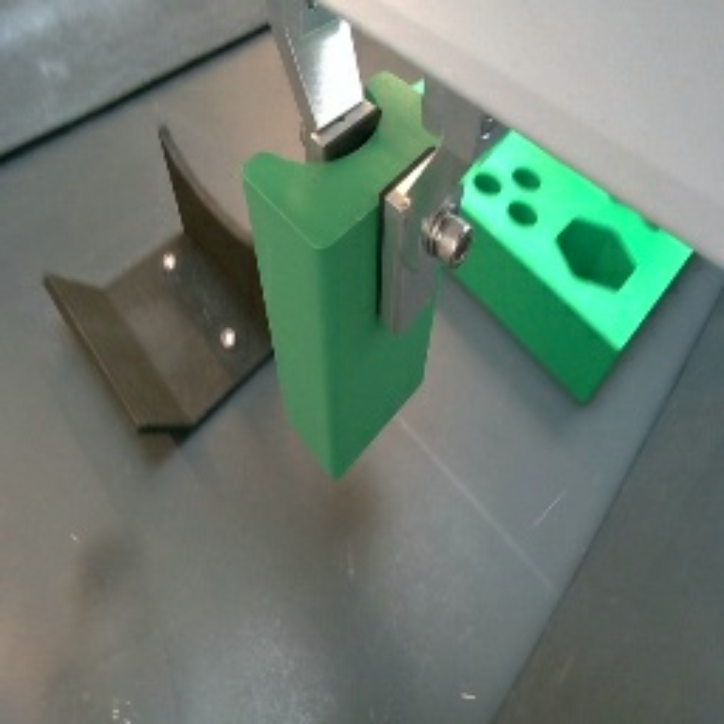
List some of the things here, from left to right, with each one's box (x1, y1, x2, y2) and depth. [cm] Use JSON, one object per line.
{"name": "black curved bracket", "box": [45, 127, 272, 433], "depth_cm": 30.6}
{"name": "green block with holes", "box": [455, 133, 690, 402], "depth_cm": 33.7}

